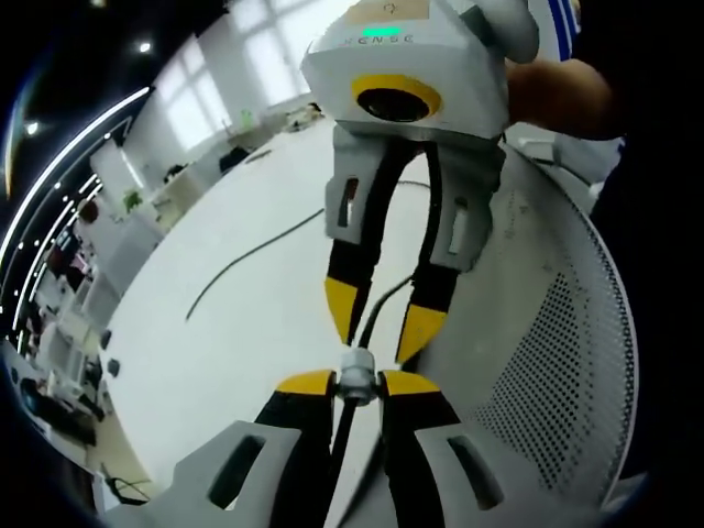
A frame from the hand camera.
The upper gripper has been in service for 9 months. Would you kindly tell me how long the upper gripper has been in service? The upper gripper has been in service for 9 months.
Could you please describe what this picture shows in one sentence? A fisheye view shows two grippers with yellow-tipped jaws working on a cable with a light-coloured fitting over a white surface, with an office-like room in the background.
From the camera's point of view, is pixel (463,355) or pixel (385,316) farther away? pixel (385,316)
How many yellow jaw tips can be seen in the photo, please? There are four yellow jaw tips.
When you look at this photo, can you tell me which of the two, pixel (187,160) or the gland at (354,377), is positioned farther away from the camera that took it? pixel (187,160)
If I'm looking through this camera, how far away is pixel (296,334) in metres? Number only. 0.347
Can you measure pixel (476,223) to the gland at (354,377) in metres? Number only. 0.090
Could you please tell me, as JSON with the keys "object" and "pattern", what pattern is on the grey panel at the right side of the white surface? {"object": "grey panel", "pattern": "rows of small dark holes"}
